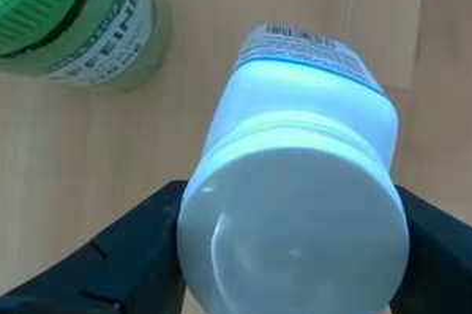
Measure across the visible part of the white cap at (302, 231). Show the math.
Physical size ≈ 3.8 cm
Edges: (179, 231), (406, 231)
Apparent size = 406 - 179 = 227 px
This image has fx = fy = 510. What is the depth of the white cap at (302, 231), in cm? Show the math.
Depth = focal length × physical size / apparent size = 510 × 3.8 / 227 = 8.5 cm
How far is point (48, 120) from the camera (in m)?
0.195
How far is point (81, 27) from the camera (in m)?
0.121
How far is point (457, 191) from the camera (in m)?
0.229
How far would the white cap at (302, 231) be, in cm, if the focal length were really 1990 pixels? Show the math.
Depth = focal length × physical size / apparent size = 1990 × 3.8 / 227 = 33.3 cm
